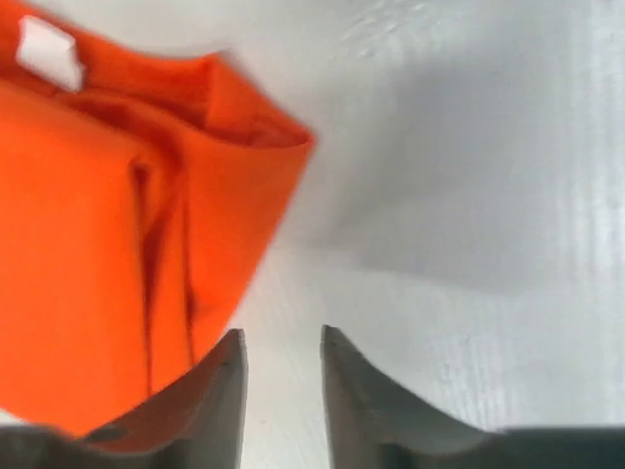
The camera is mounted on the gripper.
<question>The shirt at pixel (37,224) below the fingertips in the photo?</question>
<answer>No.</answer>
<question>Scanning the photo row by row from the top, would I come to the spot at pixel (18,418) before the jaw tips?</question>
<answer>No.</answer>
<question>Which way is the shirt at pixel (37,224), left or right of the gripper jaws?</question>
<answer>Left.</answer>
